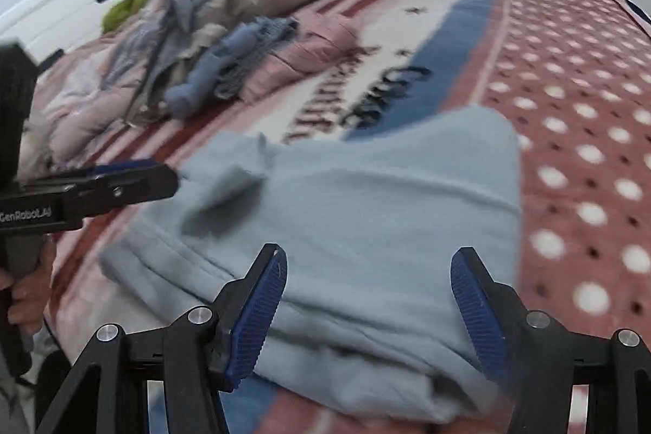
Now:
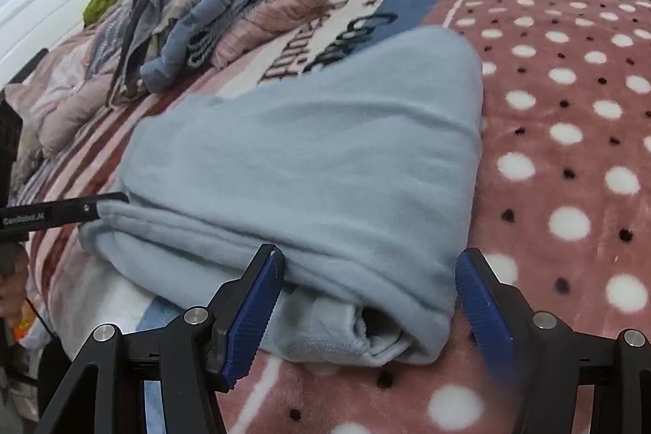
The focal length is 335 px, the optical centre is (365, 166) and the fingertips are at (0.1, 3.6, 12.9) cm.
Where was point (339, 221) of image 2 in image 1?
[400, 296]
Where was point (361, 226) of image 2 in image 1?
[423, 301]
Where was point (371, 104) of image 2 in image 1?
[426, 183]
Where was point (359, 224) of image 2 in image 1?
[420, 299]
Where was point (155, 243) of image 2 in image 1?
[187, 290]
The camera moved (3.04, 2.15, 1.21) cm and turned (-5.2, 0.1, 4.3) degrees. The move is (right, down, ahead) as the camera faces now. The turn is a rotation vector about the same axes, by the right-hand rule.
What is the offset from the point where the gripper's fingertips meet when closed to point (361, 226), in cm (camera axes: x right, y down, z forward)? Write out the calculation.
Same point in image 1: (423, 301)
Lens distortion: too large to triangulate
Depth by eye ≈ 11.8 cm
Right of the camera = (x − centre x) × depth ÷ focal length = (361 − 365) × 11.8 ÷ 335 = -0.1 cm
Down from the camera = (y − centre y) × depth ÷ focal length = (226 − 166) × 11.8 ÷ 335 = 2.1 cm
Offset = (right, down, depth) − fingertips = (-0.1, 2.1, 11.8) − (0.1, 3.6, 12.9) = (-0.2, -1.5, -1.1) cm
Between the fingers? maybe
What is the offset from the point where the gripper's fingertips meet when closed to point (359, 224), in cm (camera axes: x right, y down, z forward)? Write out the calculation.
Same point in image 1: (420, 299)
Lens distortion: too large to triangulate
Depth by eye ≈ 11.9 cm
Right of the camera = (x − centre x) × depth ÷ focal length = (359 − 365) × 11.9 ÷ 335 = -0.2 cm
Down from the camera = (y − centre y) × depth ÷ focal length = (224 − 166) × 11.9 ÷ 335 = 2.1 cm
Offset = (right, down, depth) − fingertips = (-0.2, 2.1, 11.9) − (0.1, 3.6, 12.9) = (-0.3, -1.5, -1.0) cm
Between the fingers? maybe
